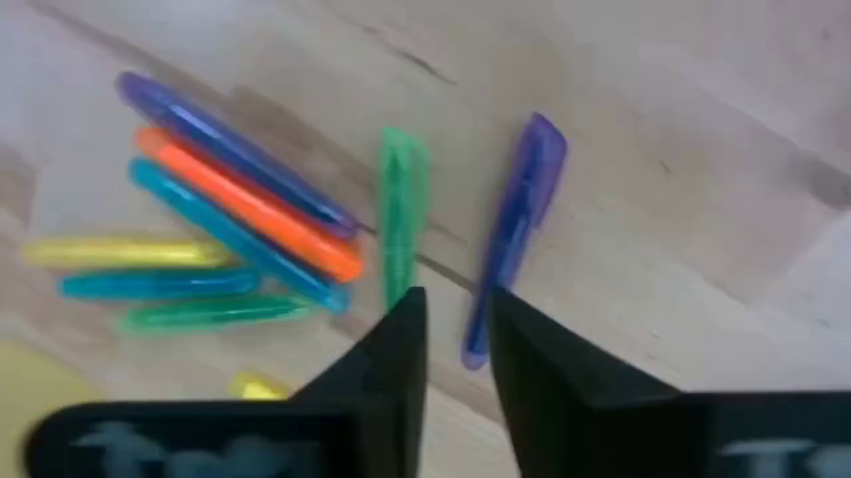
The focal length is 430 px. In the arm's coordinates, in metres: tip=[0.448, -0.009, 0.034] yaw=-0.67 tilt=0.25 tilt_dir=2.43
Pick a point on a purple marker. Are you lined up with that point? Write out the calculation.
Purple marker: pixel (512, 239)
Where the gripper would land: (483, 255)
Gap right in the image ≈ 0.009 m
Gap up in the image ≈ 0.007 m
Image right, in the arm's axes = (cos(yaw), sin(yaw)) = (cos(-0.67), sin(-0.67)) = (0.784, -0.621)
Image up, in the arm's axes = (-sin(yaw), cos(yaw)) = (0.621, 0.784)
Move = gap right · image right + gap up · image up = 0.009 · (0.784, -0.621) + 0.007 · (0.621, 0.784) = (0.011, 0.000) m
Target = tip + move = (0.448, -0.009) + (0.011, 0.000) = (0.459, -0.009) m
Distance to move = √(0.011² + 0.000²) = 0.011 m
Lined up (within 0.02 m)? 0.011 < 0.02, so yes
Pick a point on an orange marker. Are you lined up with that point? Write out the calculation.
Orange marker: pixel (253, 206)
Where the gripper would land: (483, 255)
Gap right in the image ≈ -0.077 m
Gap up in the image ≈ 0.015 m
Image right, in the arm's axes = (cos(yaw), sin(yaw)) = (cos(-0.67), sin(-0.67)) = (0.784, -0.621)
Image up, in the arm's axes = (-sin(yaw), cos(yaw)) = (0.621, 0.784)
Move = gap right · image right + gap up · image up = -0.077 · (0.784, -0.621) + 0.015 · (0.621, 0.784) = (-0.051, 0.060) m
Target = tip + move = (0.448, -0.009) + (-0.051, 0.060) = (0.397, 0.051) m
Distance to move = √((-0.051)² + 0.060²) = 0.079 m
Lined up (within 0.02 m)? 0.079 ≥ 0.02, so no
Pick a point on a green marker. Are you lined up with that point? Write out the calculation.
Green marker: pixel (398, 211)
Where the gripper would land: (483, 255)
Gap right in the image ≈ -0.029 m
Gap up in the image ≈ 0.014 m
Image right, in the arm's axes = (cos(yaw), sin(yaw)) = (cos(-0.67), sin(-0.67)) = (0.784, -0.621)
Image up, in the arm's axes = (-sin(yaw), cos(yaw)) = (0.621, 0.784)
Move = gap right · image right + gap up · image up = -0.029 · (0.784, -0.621) + 0.014 · (0.621, 0.784) = (-0.014, 0.029) m
Target = tip + move = (0.448, -0.009) + (-0.014, 0.029) = (0.434, 0.020) m
Distance to move = √((-0.014)² + 0.029²) = 0.032 m
Lined up (within 0.02 m)? 0.032 ≥ 0.02, so no
